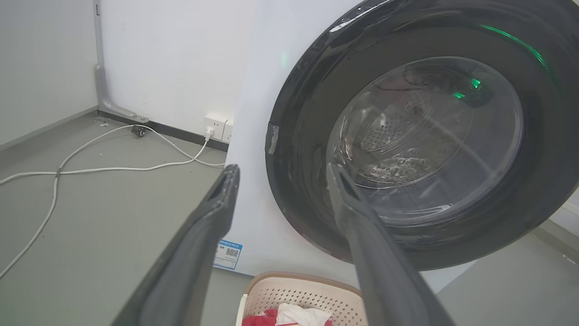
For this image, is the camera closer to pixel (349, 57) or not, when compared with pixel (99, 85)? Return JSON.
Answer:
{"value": true}
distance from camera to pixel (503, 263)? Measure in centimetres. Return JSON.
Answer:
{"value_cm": 92.2}
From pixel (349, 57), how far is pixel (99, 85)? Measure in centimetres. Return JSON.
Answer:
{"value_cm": 110.2}
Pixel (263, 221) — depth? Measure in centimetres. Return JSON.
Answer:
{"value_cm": 46.6}
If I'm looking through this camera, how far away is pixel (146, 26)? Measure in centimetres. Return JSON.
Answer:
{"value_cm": 81.1}
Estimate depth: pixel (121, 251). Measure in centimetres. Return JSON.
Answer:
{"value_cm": 57.0}
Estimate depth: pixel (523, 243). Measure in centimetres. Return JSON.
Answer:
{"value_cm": 107.4}
